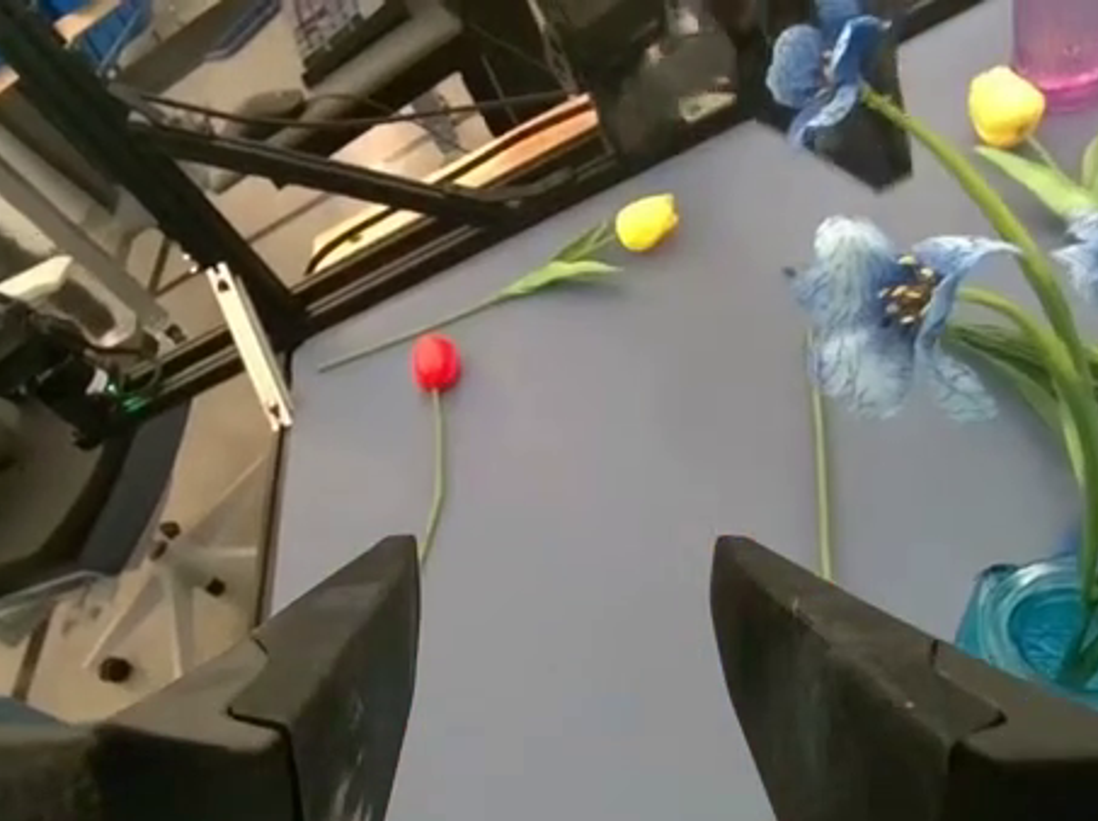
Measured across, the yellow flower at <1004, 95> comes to 5cm.
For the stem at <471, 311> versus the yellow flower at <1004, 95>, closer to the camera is the yellow flower.
